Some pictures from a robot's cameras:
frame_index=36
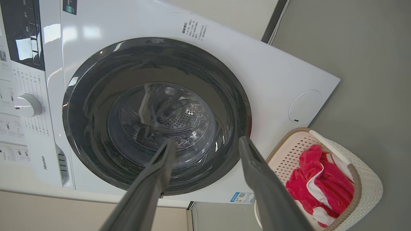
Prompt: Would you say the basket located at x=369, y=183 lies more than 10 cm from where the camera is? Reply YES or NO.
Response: YES

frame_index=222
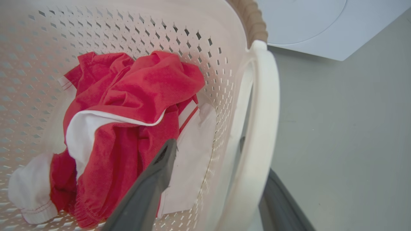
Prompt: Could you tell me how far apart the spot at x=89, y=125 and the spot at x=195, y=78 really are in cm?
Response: Around 10 cm.

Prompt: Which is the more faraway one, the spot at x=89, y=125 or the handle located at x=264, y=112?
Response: The spot at x=89, y=125, it's more distant.

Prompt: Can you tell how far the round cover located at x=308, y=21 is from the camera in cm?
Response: 20 cm.

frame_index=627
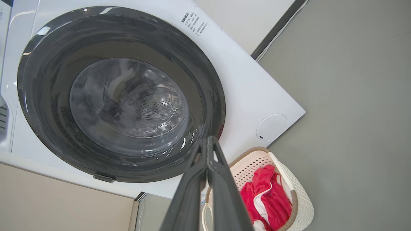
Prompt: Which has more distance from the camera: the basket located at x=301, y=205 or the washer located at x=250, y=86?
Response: The washer sits farther back.

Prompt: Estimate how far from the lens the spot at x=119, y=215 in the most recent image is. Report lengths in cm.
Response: Estimated at 155 cm.

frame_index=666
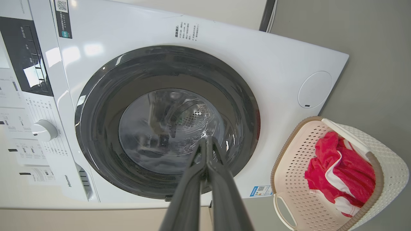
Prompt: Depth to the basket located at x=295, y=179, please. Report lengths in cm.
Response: Somewhere near 56 cm.

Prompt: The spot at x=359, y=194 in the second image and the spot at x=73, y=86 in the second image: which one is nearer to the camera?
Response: The spot at x=359, y=194 in the second image, by the look of it.

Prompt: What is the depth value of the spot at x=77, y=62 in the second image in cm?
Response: Approximately 24 cm.

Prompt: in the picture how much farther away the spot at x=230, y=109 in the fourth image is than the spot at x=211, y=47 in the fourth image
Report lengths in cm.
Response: 8 cm more distance.

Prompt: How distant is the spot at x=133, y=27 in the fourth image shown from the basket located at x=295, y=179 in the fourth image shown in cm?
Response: roughly 67 cm

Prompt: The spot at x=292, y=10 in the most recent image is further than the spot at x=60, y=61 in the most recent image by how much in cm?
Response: About 41 cm.

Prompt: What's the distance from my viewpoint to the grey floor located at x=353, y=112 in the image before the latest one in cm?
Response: 46 cm, roughly.

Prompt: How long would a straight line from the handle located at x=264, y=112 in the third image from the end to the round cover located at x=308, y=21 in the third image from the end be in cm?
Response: Around 23 cm, point to point.

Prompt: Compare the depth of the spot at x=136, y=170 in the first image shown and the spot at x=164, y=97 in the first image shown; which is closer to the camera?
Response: Should be the spot at x=164, y=97 in the first image shown.

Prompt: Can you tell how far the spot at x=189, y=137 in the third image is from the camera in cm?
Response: I'd say 50 cm.

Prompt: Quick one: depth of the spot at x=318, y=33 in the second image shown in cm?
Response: Estimated at 22 cm.

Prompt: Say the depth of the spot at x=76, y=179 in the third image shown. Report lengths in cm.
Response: 144 cm from the camera.

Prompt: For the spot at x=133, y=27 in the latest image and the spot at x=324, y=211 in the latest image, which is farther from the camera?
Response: The spot at x=324, y=211 in the latest image is deeper.

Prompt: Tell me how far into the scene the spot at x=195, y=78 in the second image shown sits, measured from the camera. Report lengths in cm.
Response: Approximately 16 cm.

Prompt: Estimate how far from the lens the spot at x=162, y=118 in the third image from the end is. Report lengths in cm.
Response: Roughly 15 cm from the viewpoint.

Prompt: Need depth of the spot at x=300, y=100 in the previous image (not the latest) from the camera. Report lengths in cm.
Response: I'd estimate 64 cm.

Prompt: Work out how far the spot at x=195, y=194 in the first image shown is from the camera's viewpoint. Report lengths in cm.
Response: About 65 cm.

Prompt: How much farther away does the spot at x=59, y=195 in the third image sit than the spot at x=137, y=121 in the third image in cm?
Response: That's about 85 cm.

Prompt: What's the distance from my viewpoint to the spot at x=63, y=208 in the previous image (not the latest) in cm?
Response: Roughly 132 cm.

